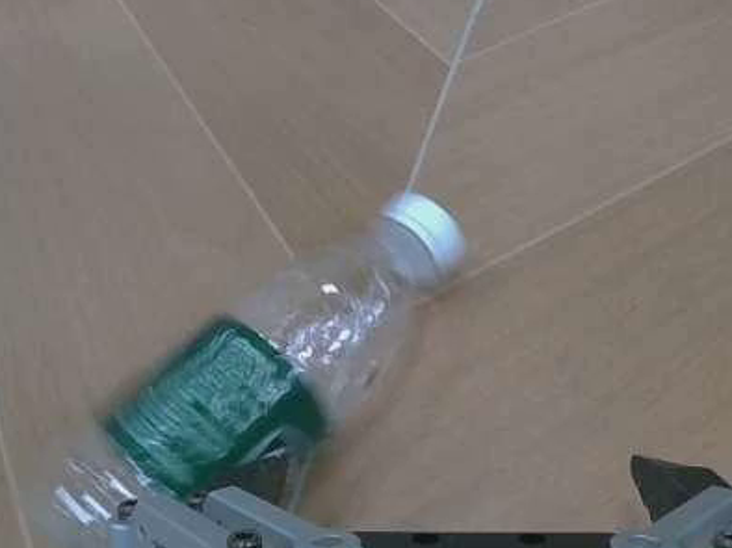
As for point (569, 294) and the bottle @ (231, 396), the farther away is point (569, 294).
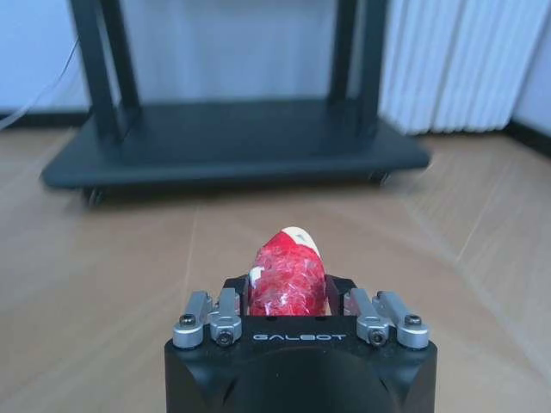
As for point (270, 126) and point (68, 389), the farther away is point (270, 126).
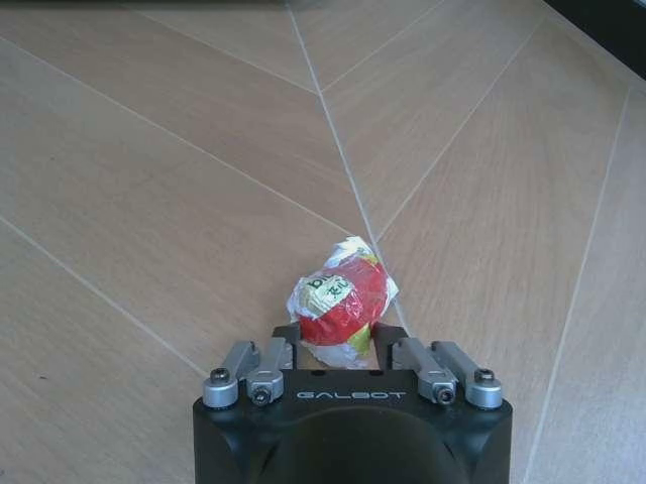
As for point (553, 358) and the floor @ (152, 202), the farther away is the floor @ (152, 202).
